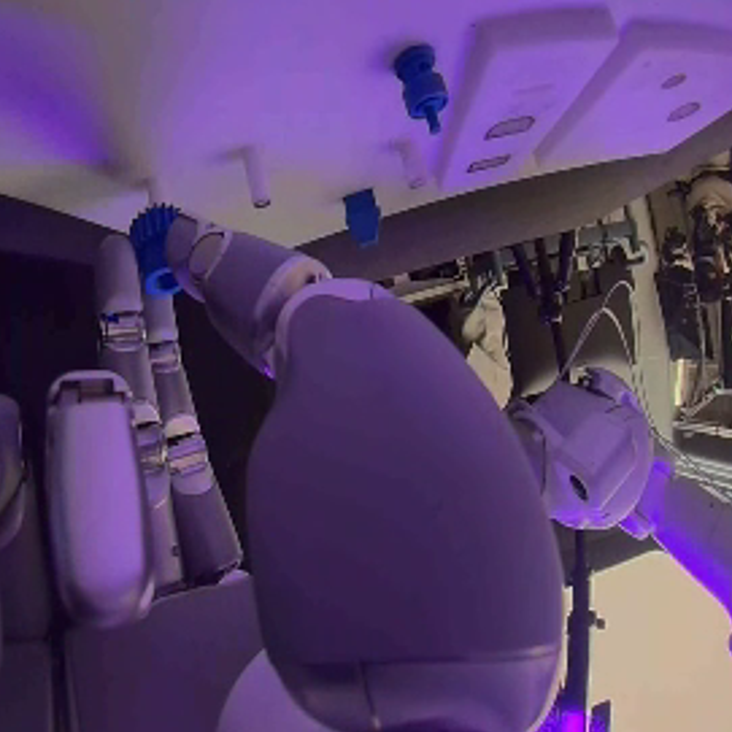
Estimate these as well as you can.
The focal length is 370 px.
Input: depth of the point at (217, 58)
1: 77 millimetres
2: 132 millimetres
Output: 1
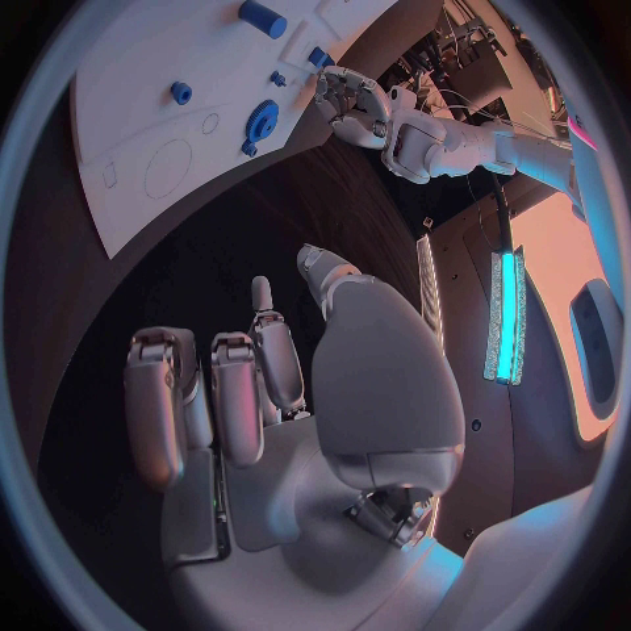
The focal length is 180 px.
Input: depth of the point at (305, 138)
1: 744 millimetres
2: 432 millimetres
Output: 2
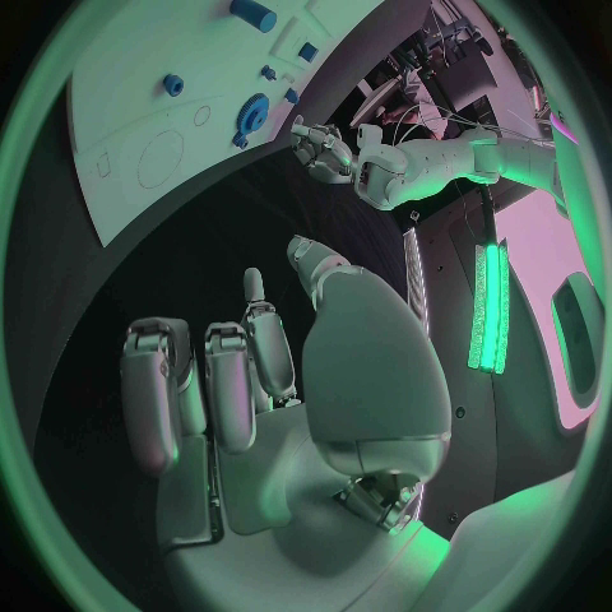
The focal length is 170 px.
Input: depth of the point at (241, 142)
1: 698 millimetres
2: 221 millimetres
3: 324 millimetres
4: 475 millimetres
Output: 2
